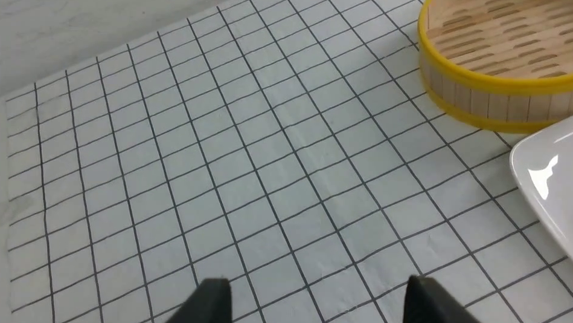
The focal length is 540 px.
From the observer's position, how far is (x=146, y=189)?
0.644 m

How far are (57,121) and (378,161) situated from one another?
0.463 metres

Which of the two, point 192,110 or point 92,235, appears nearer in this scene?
point 92,235

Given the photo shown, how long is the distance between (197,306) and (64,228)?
588 millimetres

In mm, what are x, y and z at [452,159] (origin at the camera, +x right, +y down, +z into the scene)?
(172, -2, 562)

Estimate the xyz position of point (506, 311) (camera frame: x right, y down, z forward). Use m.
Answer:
(0.183, 0.125, 0.450)

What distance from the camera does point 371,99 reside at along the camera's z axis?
64.8 cm

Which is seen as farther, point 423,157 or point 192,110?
point 192,110

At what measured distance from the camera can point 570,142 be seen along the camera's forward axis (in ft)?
1.721

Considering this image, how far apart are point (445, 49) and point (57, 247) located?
496mm

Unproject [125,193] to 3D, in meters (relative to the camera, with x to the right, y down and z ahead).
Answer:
(-0.189, 0.038, 0.646)

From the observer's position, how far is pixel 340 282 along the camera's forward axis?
19.82 inches

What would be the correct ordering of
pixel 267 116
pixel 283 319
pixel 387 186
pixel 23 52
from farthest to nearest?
pixel 23 52 → pixel 267 116 → pixel 387 186 → pixel 283 319

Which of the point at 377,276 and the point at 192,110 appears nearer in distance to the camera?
the point at 377,276

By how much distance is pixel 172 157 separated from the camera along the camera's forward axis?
66.8 centimetres

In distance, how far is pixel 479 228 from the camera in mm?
504

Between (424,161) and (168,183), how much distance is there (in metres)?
0.293

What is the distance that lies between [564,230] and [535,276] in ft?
0.166

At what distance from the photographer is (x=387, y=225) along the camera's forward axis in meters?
0.531

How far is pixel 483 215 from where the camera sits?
20.14 inches

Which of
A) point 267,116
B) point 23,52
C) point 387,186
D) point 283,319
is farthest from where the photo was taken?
point 23,52

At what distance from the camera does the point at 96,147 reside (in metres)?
0.715

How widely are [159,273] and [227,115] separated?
225mm
